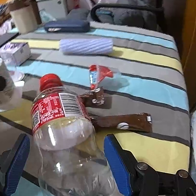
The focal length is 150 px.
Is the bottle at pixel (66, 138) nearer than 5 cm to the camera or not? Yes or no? No
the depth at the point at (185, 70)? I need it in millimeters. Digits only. 623
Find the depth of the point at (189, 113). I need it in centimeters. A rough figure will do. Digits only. 19
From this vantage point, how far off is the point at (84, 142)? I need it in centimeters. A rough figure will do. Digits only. 11
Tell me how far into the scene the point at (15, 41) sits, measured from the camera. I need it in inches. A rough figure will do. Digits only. 15
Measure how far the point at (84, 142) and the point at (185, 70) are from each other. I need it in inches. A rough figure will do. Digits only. 27
